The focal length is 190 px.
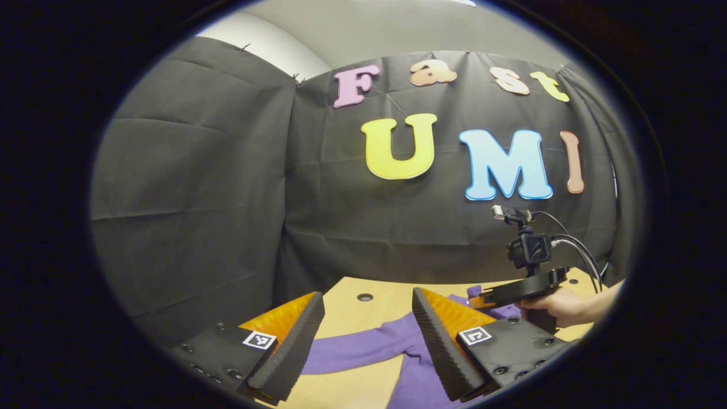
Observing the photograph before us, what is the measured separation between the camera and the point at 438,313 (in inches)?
3.61

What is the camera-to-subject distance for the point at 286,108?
40.06 inches

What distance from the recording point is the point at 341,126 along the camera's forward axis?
889 mm

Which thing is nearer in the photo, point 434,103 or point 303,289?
point 434,103

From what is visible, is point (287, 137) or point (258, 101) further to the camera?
point (287, 137)

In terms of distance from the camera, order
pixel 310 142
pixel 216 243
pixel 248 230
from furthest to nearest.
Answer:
pixel 310 142 → pixel 248 230 → pixel 216 243

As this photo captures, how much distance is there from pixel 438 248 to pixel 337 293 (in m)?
0.43

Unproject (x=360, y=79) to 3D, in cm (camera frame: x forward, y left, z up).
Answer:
(93.5, 2.3, 91.0)

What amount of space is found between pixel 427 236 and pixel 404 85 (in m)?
0.89

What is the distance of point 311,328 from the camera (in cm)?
9.6

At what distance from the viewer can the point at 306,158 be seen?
37.48 inches

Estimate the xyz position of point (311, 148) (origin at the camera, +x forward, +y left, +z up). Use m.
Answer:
(0.949, 0.285, 0.350)

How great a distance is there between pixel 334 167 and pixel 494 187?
27.79 inches

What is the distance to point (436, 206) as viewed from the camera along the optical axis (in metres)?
0.65

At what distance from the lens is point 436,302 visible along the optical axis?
0.353 feet

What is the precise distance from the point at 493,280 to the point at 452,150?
623 mm

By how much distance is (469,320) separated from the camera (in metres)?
0.07

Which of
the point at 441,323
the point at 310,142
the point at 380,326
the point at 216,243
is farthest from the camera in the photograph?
the point at 310,142

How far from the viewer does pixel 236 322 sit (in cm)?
56.5

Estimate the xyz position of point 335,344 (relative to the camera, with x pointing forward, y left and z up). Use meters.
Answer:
(0.319, 0.067, -0.376)

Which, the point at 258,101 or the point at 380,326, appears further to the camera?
the point at 258,101

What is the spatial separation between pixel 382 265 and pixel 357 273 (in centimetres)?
14.3

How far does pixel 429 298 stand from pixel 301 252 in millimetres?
943
